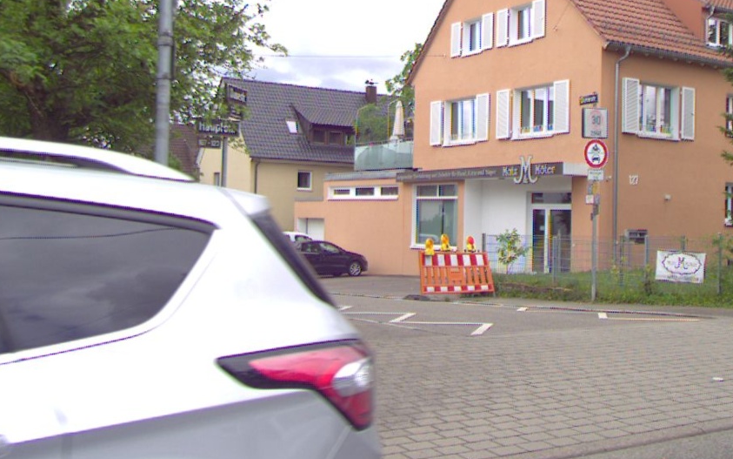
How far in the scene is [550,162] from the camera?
25537mm

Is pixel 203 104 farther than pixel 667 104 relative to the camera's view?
No

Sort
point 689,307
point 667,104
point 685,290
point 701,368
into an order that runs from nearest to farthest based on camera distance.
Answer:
point 701,368
point 689,307
point 685,290
point 667,104

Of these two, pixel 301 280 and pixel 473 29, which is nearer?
pixel 301 280

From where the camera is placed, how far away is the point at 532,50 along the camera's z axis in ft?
91.4

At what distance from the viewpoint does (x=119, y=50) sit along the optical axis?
26.7 feet

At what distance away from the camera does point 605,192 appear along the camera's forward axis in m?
25.8

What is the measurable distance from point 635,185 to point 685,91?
3.74m

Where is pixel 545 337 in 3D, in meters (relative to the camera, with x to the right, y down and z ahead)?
(2.13, 1.22, 10.21)

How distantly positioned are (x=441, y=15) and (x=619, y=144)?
9399mm

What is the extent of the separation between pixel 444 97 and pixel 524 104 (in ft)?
14.6

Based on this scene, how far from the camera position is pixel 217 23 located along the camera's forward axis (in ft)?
32.7

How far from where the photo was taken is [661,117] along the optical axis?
27.7 m

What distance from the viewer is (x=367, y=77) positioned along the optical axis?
5795 centimetres

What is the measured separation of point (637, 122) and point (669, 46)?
2431 millimetres

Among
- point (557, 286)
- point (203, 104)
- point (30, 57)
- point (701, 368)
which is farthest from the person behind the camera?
point (557, 286)

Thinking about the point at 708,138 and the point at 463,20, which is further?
the point at 463,20

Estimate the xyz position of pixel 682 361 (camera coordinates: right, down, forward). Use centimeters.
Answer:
(328, 131, 896)

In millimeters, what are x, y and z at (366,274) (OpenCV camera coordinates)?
(0, 115, 2307)

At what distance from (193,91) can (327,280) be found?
843 centimetres

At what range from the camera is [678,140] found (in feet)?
90.2

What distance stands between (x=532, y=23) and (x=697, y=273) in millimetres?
14001

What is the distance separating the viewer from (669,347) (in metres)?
9.66
